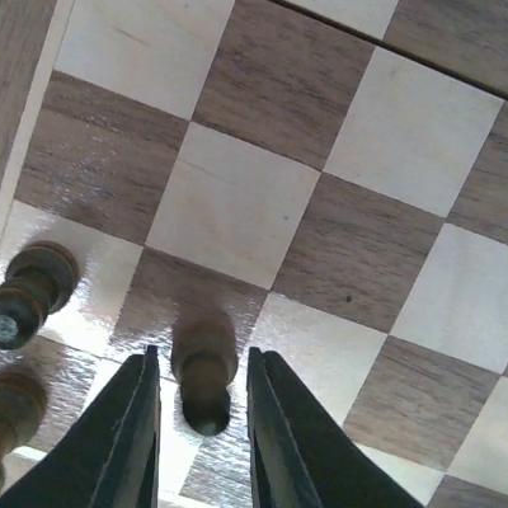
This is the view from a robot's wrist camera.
How far is the dark pawn from the end of the gripper fingers? Answer in a sentence. I'd put it at 5 mm.
